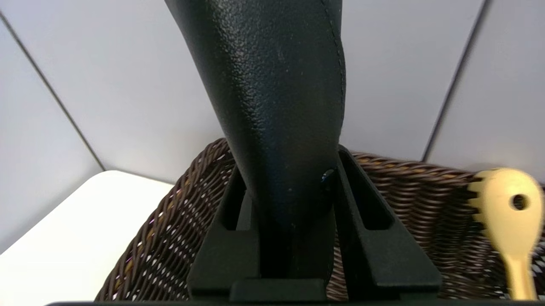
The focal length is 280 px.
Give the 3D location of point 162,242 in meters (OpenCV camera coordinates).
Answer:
(-0.075, 0.060, 0.186)

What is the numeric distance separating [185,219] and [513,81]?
0.232 m

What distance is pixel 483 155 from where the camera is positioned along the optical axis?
194 millimetres

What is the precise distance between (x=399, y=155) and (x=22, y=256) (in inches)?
15.61

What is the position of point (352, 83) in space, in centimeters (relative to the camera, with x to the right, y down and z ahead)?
(5.6, -5.0, 19.2)

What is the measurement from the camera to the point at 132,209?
338 mm

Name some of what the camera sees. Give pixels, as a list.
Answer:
- long black soft case [281,106]

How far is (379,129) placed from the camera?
0.209m

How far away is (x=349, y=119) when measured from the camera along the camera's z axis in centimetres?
21.2

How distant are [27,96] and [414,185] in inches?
15.79

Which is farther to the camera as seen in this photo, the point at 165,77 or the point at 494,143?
the point at 165,77

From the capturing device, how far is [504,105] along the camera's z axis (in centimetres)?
16.8

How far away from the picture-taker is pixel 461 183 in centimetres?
19.5

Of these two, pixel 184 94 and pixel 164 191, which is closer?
pixel 184 94

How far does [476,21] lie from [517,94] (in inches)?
2.08

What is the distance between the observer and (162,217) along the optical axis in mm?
193

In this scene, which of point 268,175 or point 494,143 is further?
point 494,143

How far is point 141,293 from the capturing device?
16.9 centimetres
